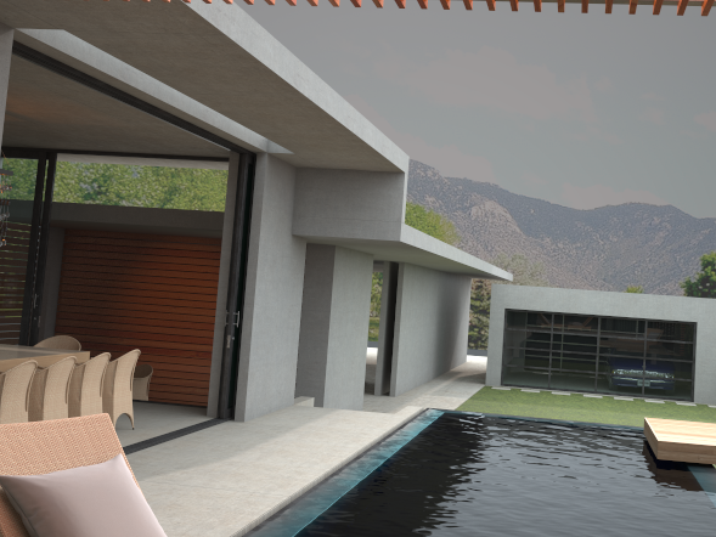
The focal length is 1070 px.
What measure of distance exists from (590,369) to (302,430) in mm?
17935

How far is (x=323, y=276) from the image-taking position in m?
17.3

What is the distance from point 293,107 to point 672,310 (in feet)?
69.7

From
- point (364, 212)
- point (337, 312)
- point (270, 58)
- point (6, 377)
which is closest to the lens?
point (270, 58)

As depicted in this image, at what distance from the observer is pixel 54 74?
892 cm

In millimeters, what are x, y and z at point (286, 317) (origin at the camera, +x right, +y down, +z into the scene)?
(-963, 653, 14642)

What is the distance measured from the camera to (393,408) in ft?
70.4

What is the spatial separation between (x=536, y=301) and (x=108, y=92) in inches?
843

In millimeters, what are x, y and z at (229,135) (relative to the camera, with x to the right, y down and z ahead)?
(-1427, -1478, 11886)

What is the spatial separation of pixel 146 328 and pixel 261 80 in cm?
1039

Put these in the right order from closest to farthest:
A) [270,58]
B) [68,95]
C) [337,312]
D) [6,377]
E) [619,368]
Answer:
[270,58] < [6,377] < [68,95] < [337,312] < [619,368]

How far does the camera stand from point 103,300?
20309 millimetres

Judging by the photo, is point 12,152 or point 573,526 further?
point 12,152

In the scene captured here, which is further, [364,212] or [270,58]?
[364,212]

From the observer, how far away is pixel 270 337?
1396cm

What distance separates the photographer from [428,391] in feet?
85.5

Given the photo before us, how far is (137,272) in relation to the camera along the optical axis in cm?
1826

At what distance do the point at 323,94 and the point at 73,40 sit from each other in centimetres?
241

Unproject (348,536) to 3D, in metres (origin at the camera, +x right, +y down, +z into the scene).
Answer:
(-0.06, 1.83, 7.57)

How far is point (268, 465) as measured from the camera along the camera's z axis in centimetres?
1015

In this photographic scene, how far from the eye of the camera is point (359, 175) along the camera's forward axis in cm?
1441

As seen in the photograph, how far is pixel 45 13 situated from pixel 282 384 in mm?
8610

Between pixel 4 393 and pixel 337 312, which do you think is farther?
pixel 337 312
